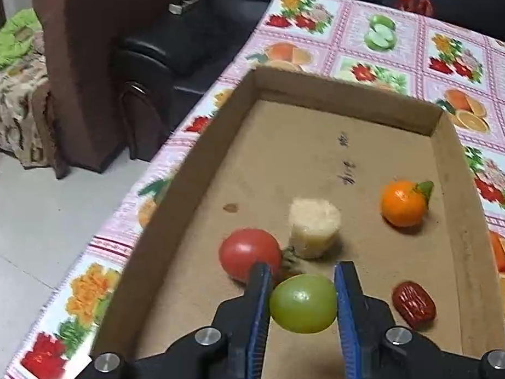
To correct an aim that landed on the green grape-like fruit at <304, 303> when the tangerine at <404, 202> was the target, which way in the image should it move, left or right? right
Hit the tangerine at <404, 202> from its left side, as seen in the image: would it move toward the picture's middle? no
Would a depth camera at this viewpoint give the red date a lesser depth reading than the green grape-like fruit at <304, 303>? no
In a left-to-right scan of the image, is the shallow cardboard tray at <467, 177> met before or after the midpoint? after
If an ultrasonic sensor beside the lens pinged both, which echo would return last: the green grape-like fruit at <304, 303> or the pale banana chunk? the pale banana chunk
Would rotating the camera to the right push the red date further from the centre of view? no
